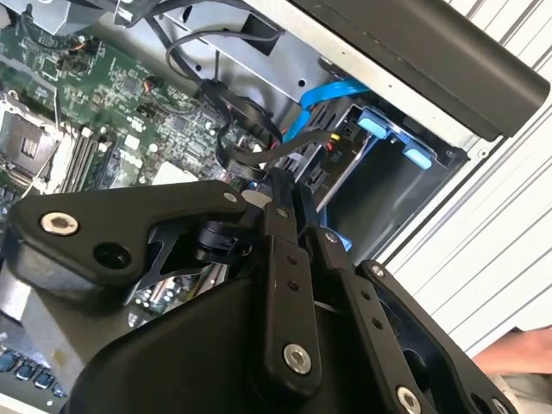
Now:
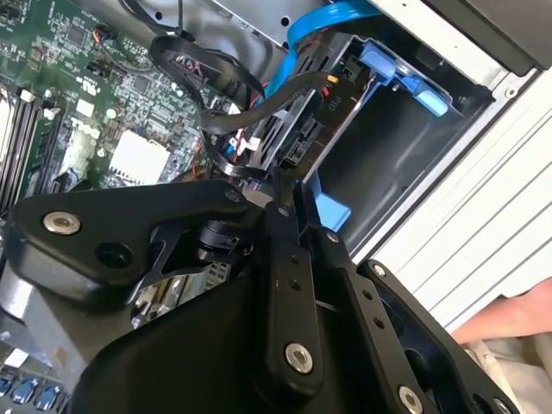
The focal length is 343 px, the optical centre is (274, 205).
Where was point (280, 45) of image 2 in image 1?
[297, 101]
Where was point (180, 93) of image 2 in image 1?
[213, 132]
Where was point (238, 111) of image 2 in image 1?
[260, 149]
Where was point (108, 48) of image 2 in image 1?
[154, 94]
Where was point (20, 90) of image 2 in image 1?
[82, 127]
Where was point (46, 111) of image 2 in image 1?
[100, 145]
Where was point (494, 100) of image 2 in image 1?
[469, 159]
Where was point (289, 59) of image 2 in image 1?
[303, 114]
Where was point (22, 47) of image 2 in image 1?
[87, 92]
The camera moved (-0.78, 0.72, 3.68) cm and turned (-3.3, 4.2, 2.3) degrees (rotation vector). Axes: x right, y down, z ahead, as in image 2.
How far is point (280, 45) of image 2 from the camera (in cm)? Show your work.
Same point in image 1: (297, 101)
Lens distortion: small
With the camera's turn undone = (297, 101) rotated by (3.3, -4.2, -2.3) degrees = (267, 79)
Parallax in y = 79 − 45 = 34 px
Pixels from centre = 79 − 205 = -126 px
Depth = (focal length × move down − pixels from centre × move ahead) / parallax = (343 × 0.72 − (-126) × 3.68) / 34 = (246.96 − (-463.68)) / 34 = 710.64 / 34 = 20.9 cm
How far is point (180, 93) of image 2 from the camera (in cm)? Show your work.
Same point in image 1: (213, 132)
Lens distortion: small
With the camera's turn undone = (213, 132) rotated by (3.3, -4.2, -2.3) degrees = (182, 113)
Parallax in y = 113 − 93 = 20 px
Pixels from centre = 113 − 205 = -92 px
Depth = (focal length × move down − pixels from centre × move ahead) / parallax = (343 × 0.72 − (-92) × 3.68) / 20 = (246.96 − (-338.56)) / 20 = 585.52 / 20 = 29.3 cm
